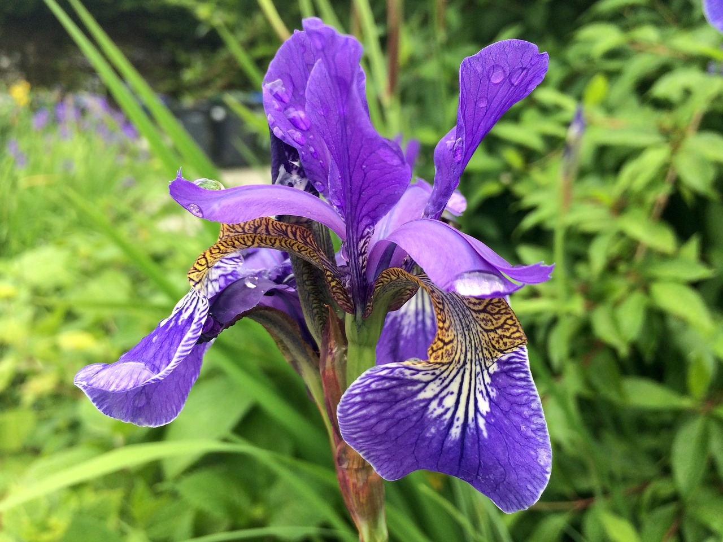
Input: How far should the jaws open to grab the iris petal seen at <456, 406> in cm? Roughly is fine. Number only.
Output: 3
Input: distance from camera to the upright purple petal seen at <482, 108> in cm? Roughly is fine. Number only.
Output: 12
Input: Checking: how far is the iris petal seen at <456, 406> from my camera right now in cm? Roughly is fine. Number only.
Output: 11
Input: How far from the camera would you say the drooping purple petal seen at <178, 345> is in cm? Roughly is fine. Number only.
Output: 12
